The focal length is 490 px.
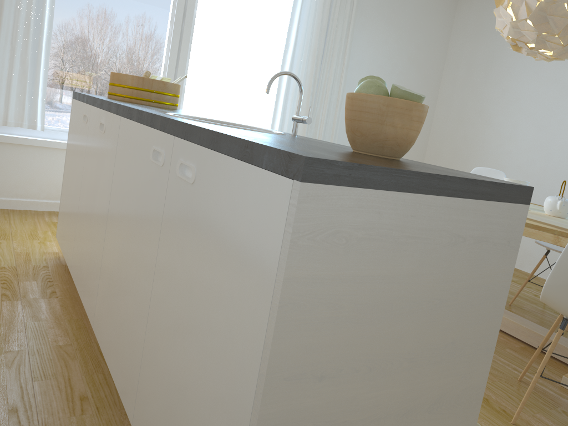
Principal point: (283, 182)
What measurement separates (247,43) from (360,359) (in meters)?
3.90

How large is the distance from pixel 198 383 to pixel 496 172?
364 centimetres

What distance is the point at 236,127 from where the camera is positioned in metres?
1.43

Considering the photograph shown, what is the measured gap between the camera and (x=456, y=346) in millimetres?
1030

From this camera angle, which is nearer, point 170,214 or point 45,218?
point 170,214

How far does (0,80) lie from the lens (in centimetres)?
334

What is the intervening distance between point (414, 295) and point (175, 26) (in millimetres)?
3639

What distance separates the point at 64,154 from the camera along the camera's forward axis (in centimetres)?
375

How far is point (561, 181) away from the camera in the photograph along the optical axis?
4376 millimetres

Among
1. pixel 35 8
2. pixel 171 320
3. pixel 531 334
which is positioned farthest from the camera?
pixel 35 8

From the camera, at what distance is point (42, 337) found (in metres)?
1.92

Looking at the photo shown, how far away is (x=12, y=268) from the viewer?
2549 millimetres

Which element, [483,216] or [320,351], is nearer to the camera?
[320,351]

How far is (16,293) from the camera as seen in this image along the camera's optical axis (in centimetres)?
227

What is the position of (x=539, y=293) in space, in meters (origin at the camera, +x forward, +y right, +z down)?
(3.91, 2.04, 0.89)

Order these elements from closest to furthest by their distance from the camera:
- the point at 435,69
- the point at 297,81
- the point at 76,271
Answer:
1. the point at 297,81
2. the point at 76,271
3. the point at 435,69

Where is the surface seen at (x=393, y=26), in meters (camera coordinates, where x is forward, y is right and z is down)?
(5.12, 1.14, -1.62)

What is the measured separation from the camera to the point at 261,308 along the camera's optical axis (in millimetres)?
814

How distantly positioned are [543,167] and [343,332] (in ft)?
14.3

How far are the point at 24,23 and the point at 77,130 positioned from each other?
138 centimetres

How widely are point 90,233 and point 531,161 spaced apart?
409 cm

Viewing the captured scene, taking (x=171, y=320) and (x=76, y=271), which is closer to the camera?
(x=171, y=320)

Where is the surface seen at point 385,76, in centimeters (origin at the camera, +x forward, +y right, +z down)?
(520, 107, -112)
